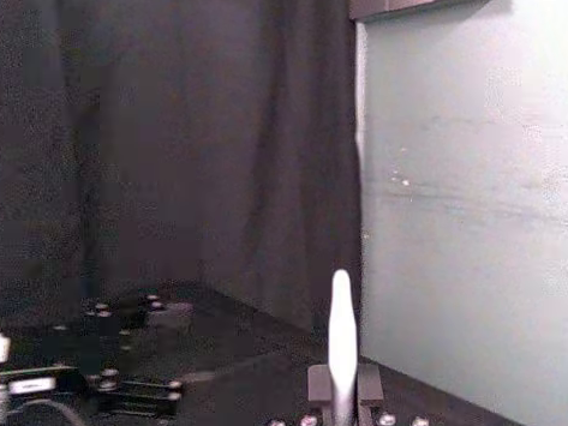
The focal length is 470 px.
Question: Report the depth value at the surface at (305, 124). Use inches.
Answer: 35.0 in

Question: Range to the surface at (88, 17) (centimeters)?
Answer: 71.3 cm

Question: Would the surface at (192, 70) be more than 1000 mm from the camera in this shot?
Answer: no

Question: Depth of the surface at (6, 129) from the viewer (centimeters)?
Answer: 68.9 cm

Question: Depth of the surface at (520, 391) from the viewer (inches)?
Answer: 29.2 in

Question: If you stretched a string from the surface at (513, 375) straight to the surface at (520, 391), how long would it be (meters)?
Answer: 0.027 m

